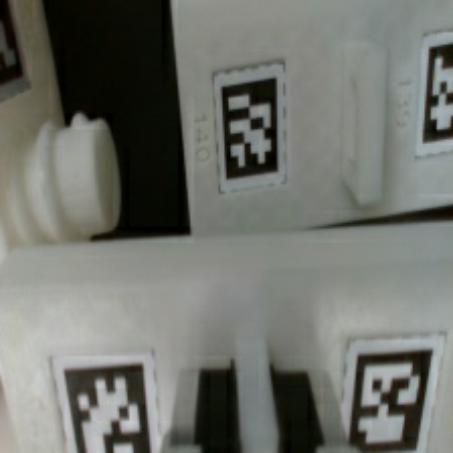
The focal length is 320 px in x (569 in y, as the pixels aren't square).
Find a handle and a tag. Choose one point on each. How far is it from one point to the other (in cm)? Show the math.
Handle: at (360, 122), depth ≈ 10.4 cm
Tag: at (247, 122), depth ≈ 11.7 cm
Offset in the image plane ≈ 3.6 cm
Depth offset = 11.7 − 10.4 = 1.3 cm
Total distance = √(offset in the image plane² + depth offset²) = √(3.6² + 1.3²) = 3.8 cm
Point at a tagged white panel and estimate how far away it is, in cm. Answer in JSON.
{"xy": [102, 324], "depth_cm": 7.5}
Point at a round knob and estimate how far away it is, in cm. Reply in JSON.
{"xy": [71, 172], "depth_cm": 9.1}
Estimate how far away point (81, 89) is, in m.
0.124
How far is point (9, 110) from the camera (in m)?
0.094
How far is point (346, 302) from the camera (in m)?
0.075
